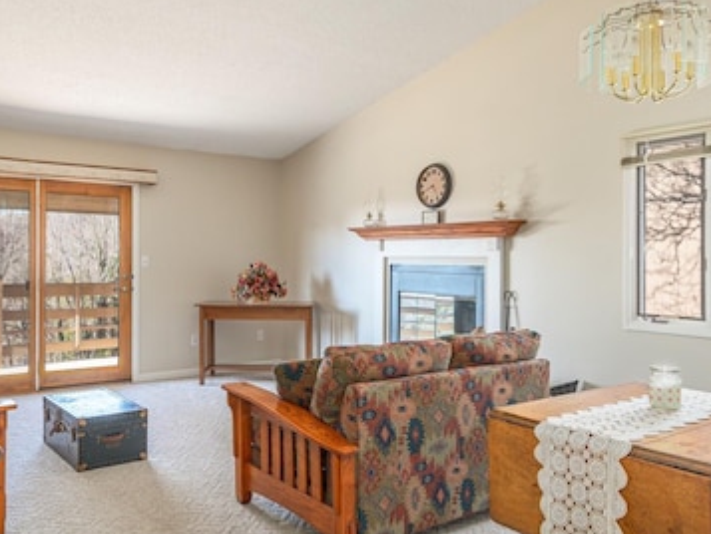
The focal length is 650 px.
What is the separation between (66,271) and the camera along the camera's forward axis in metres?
5.50

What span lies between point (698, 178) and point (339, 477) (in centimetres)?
265

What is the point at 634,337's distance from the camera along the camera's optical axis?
12.7 ft

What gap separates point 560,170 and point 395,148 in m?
1.58

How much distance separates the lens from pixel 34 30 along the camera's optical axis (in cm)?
378

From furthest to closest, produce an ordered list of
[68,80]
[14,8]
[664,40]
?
[68,80] > [14,8] > [664,40]

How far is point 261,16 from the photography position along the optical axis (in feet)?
13.0

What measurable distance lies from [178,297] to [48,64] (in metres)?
2.52

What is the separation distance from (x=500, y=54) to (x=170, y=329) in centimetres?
374

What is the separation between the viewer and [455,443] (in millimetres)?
2738

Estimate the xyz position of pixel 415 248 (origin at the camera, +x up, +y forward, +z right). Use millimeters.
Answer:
(151, 5169, 465)

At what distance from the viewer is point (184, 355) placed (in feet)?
20.2

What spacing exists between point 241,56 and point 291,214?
7.77 feet

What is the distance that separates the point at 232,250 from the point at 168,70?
2.31m

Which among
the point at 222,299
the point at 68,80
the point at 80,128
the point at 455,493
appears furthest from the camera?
the point at 222,299

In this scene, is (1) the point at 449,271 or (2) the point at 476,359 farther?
(1) the point at 449,271

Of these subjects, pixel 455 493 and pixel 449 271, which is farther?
pixel 449 271

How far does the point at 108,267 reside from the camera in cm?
572

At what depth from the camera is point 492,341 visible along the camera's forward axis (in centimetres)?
296

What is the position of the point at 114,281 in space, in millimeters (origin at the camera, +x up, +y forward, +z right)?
(-132, 5754, -2157)

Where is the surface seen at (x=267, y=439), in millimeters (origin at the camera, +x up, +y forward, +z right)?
(-779, 2955, -400)

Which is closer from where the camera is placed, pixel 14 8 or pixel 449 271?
pixel 14 8

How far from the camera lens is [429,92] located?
16.6ft
